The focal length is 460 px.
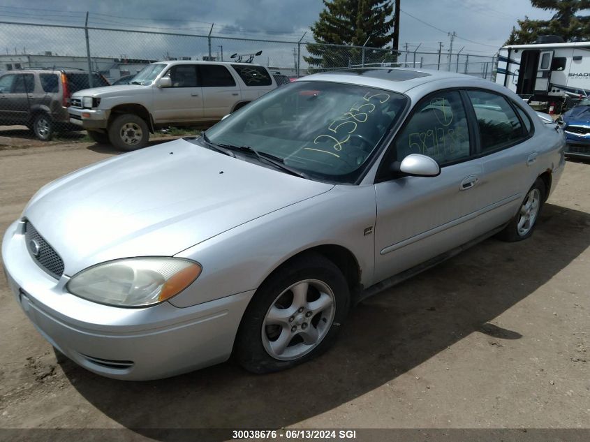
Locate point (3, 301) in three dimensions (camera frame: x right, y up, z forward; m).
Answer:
(-2.06, -0.57, 3.22)

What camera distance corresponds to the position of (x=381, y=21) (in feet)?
114

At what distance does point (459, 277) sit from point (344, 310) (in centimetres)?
157

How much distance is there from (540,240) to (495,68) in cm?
1932

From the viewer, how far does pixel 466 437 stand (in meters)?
2.18

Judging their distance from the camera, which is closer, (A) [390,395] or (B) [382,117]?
(A) [390,395]

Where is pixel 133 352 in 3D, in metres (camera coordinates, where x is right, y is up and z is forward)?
(-0.72, -0.58, 2.02)

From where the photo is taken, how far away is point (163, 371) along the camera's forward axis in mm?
2135

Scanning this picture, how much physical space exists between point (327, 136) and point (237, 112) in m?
1.17

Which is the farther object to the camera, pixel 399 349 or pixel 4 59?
pixel 4 59

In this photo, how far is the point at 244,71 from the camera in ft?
34.3

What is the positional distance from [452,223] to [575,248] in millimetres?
2078

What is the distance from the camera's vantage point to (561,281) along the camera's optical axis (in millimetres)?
3857

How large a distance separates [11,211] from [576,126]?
9.51 meters

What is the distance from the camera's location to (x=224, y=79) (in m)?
10.2

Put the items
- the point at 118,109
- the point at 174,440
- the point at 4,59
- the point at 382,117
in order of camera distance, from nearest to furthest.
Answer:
1. the point at 174,440
2. the point at 382,117
3. the point at 118,109
4. the point at 4,59

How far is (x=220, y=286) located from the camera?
6.89 ft

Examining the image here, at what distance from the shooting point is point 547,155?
432cm

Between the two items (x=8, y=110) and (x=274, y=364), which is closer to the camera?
(x=274, y=364)

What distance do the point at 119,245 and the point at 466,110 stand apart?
2709 mm

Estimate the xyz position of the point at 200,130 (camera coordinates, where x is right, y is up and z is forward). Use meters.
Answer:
(-2.35, 2.23, 11.28)

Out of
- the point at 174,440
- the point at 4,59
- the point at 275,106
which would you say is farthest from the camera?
the point at 4,59

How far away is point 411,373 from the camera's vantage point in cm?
263
